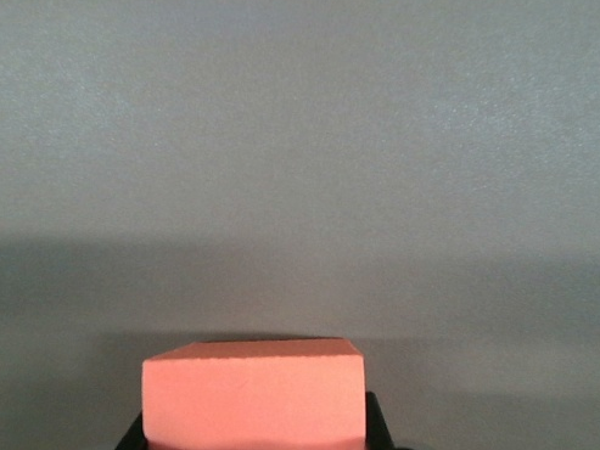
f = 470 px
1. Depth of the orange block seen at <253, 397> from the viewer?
11.6 centimetres
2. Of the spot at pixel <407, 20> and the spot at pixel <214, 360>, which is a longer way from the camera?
the spot at pixel <407, 20>
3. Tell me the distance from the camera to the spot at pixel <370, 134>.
17.6 centimetres
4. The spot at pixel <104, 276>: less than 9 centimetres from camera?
no
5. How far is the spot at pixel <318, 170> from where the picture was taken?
17.7 centimetres
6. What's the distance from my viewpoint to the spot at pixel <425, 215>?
17.8 centimetres
